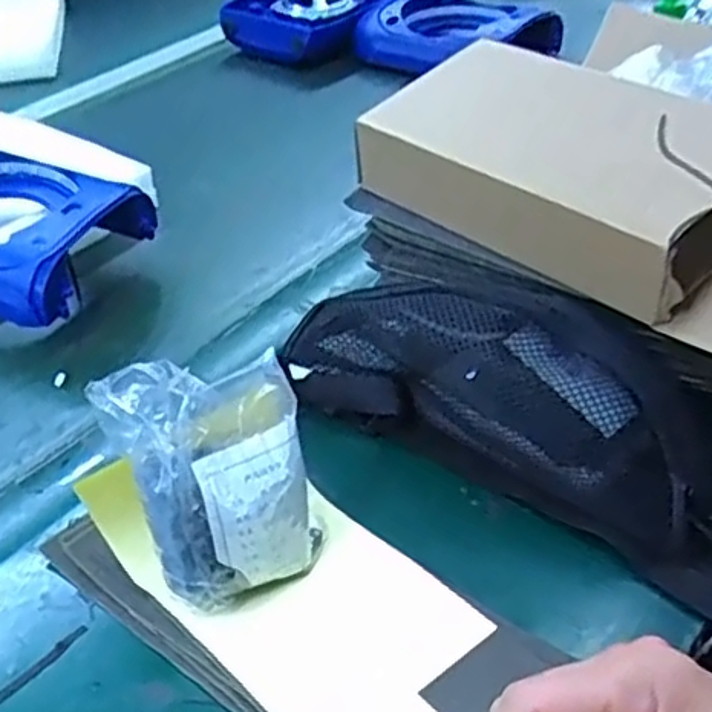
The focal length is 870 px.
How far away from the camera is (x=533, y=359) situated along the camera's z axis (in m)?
0.503

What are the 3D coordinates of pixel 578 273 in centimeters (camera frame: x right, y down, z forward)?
(12.5, -4.4, 51.9)

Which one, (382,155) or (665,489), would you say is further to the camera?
(382,155)

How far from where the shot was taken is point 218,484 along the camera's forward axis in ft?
1.398

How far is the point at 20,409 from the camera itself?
62.9cm

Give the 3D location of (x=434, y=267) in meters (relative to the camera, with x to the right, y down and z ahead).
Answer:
(0.051, -0.056, 0.605)

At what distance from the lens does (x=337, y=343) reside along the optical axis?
0.576m

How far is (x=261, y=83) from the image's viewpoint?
1.155 metres

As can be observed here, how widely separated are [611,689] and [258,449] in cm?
23.7

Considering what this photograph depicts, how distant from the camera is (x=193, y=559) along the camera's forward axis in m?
0.438

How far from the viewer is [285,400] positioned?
1.486ft

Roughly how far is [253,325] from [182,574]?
282mm

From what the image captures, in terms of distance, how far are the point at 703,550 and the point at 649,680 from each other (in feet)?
0.815

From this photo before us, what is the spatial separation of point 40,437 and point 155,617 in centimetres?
20.3

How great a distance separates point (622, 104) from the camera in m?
0.554

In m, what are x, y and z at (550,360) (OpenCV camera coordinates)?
(0.107, 0.005, 0.501)

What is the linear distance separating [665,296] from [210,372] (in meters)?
0.325

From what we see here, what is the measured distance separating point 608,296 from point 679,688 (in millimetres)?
299

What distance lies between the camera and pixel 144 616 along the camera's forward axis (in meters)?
0.459
